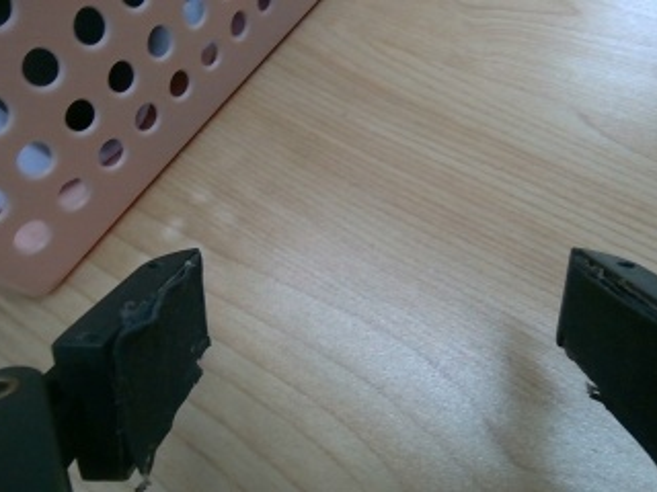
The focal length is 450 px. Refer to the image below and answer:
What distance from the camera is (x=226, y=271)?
134mm

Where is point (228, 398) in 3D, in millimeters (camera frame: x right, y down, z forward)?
(-26, 40, 117)

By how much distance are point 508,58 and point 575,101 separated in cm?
2.9

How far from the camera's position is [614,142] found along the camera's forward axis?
0.458 feet

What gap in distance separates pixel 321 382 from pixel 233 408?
2.4 cm

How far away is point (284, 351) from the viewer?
12.1 cm

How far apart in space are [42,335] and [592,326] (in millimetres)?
142

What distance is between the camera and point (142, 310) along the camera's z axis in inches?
2.82

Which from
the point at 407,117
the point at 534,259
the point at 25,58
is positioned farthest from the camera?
the point at 407,117

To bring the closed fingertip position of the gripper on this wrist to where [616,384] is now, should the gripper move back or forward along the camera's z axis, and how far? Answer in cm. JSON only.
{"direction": "back", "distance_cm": 3.6}

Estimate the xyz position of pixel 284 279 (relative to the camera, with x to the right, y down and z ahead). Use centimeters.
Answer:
(-1.3, 1.0, 13.0)

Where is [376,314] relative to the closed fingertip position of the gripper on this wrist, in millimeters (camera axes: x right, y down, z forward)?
(1, 10, 11)

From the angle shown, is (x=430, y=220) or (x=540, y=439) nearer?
(x=540, y=439)

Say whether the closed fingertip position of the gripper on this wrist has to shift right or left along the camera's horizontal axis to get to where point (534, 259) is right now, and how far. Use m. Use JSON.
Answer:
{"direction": "right", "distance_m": 0.046}

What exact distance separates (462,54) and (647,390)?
5.24 inches

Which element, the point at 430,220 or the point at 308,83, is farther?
the point at 308,83

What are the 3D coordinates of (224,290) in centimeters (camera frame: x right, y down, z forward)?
(-3.0, 1.3, 13.1)

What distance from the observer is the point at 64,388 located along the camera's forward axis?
63 millimetres

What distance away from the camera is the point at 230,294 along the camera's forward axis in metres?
0.130

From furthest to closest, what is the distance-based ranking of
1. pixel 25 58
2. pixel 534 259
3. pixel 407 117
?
1. pixel 407 117
2. pixel 534 259
3. pixel 25 58

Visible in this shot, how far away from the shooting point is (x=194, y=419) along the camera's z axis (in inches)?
4.56

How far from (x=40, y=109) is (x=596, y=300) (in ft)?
0.410

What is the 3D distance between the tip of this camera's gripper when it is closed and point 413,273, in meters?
0.019

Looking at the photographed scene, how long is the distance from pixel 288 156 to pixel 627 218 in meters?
0.106

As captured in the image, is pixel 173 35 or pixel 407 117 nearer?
pixel 173 35

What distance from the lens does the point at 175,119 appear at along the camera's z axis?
14.3 centimetres

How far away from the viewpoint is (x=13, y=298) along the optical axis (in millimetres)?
137
